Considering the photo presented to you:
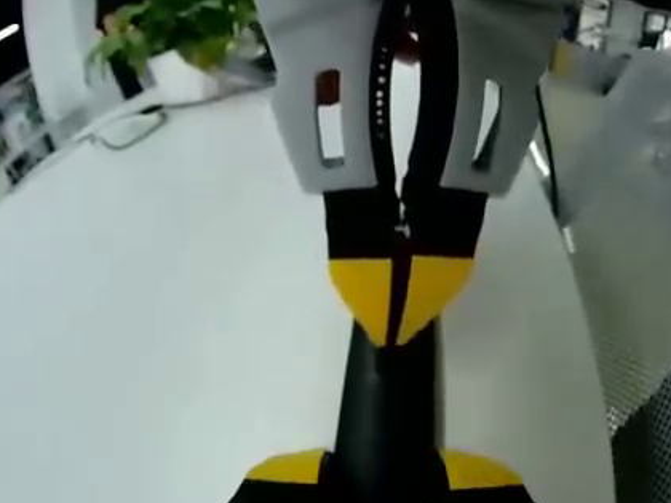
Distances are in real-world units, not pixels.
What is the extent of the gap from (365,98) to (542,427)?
14.5 centimetres

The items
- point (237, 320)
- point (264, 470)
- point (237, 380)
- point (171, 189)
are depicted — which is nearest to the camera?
point (264, 470)

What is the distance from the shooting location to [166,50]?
1.598 ft

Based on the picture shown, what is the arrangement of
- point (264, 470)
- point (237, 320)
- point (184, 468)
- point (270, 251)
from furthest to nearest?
point (270, 251), point (237, 320), point (184, 468), point (264, 470)

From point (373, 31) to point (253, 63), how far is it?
1.941 feet

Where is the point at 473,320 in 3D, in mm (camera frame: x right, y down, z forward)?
(70, 35, 159)

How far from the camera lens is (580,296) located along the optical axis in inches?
6.26

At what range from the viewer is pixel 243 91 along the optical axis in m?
0.589

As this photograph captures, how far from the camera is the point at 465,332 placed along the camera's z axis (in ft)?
0.507

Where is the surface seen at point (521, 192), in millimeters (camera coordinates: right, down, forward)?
(148, -51, 241)

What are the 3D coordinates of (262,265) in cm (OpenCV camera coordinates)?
(-4.6, 0.9, 21.1)

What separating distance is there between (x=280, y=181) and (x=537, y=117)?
0.233 metres

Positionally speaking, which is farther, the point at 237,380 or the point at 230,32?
the point at 230,32

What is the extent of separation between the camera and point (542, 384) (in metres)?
0.126

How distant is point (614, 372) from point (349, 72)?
0.204 m

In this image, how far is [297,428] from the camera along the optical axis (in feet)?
0.430

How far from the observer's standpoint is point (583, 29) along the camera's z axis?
313.5cm

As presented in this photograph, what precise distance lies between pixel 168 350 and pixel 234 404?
2.25 inches

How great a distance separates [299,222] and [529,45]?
0.190 m

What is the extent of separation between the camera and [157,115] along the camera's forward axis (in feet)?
2.020

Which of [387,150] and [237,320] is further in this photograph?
[237,320]

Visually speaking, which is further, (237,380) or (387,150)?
(237,380)

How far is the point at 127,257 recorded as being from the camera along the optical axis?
9.56 inches
